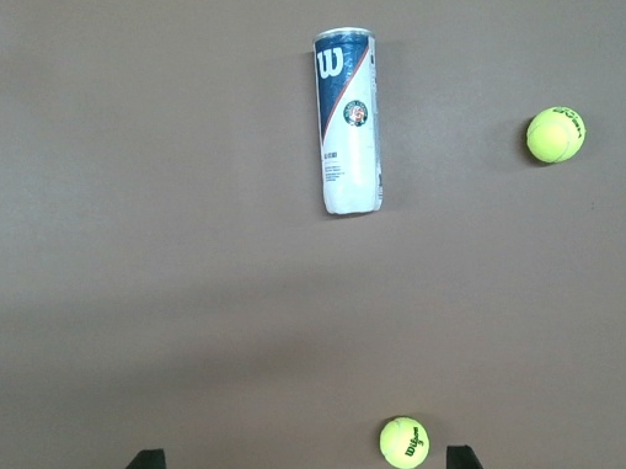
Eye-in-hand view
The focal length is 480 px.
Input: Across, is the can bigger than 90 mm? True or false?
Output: False
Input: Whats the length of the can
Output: Approx. 212 mm
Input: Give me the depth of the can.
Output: Approx. 545 mm
